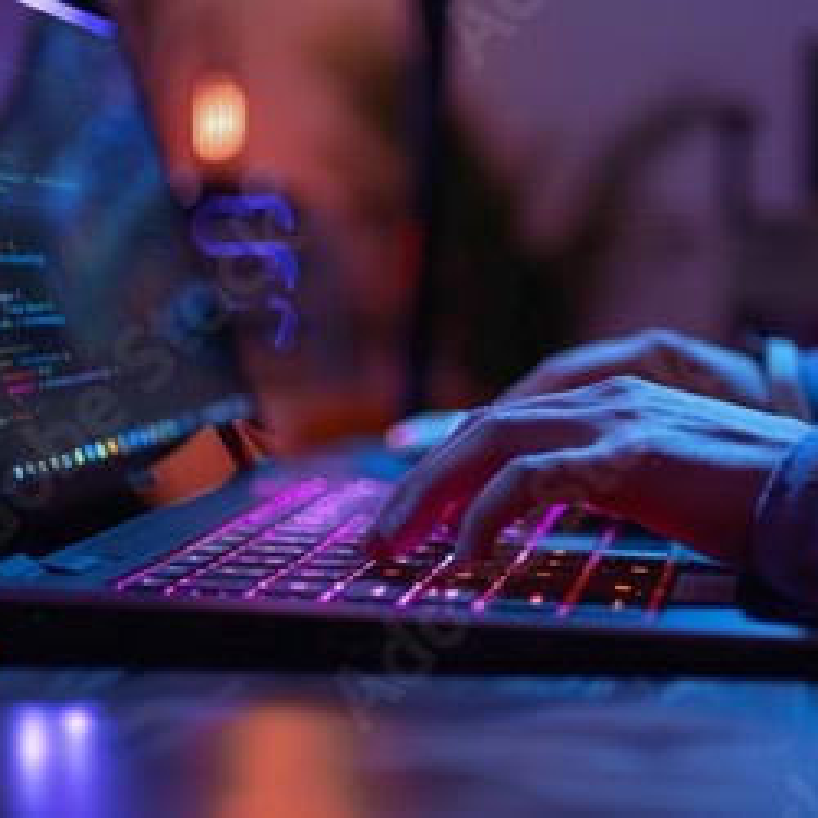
As the crow flies, the surface at 718,528 to the backlit keyboard at 423,577 is 11.1 centimeters.
The camera is separated from the backlit keyboard at 423,577 by 80.4 centimeters.
The surface at 646,495 is at a depth of 80.0 centimeters.
The surface at 207,616 is at a depth of 75.5 centimeters.
From the look of it, the surface at 718,528 is 79.7 centimeters from the camera.
